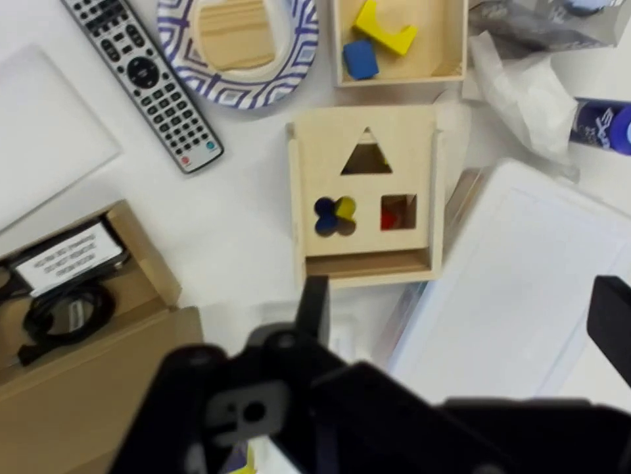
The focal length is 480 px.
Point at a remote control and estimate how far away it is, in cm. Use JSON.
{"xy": [108, 20], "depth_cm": 45.9}
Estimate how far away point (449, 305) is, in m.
0.51
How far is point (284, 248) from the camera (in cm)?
57.9
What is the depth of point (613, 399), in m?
0.77
